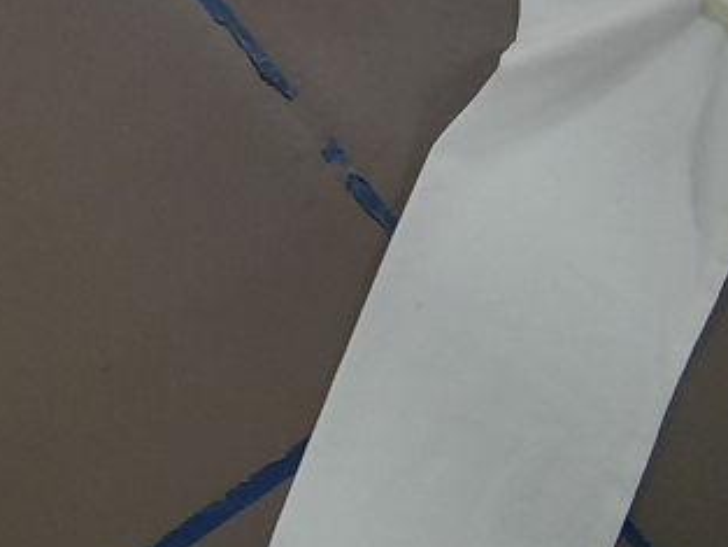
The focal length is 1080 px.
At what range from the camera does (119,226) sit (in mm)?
489

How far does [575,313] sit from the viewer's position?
49.9 centimetres

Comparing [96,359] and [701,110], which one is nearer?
[96,359]

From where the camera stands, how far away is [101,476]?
0.448 m

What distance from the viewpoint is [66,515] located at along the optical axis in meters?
0.440

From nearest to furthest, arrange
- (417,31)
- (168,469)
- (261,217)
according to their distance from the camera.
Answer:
1. (168,469)
2. (261,217)
3. (417,31)

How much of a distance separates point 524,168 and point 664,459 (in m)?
0.146

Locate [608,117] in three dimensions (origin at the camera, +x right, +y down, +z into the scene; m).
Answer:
(0.117, -0.075, 0.538)

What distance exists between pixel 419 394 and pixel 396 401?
0.011m

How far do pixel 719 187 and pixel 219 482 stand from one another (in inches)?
10.73

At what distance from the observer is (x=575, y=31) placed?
0.553m

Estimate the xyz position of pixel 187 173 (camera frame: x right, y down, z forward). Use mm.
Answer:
(-83, -47, 502)

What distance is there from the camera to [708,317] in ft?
1.662

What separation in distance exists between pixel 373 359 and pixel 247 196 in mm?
96

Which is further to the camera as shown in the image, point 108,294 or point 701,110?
point 701,110

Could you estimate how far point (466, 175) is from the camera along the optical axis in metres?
0.517

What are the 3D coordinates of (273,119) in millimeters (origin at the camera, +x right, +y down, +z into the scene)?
(-44, -74, 517)

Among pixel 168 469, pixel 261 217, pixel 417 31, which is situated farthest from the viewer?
pixel 417 31

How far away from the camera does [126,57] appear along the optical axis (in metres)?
0.520

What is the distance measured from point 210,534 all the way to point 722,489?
21.8 cm

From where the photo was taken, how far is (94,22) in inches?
20.66

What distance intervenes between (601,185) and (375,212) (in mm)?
108

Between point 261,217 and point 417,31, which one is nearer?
point 261,217
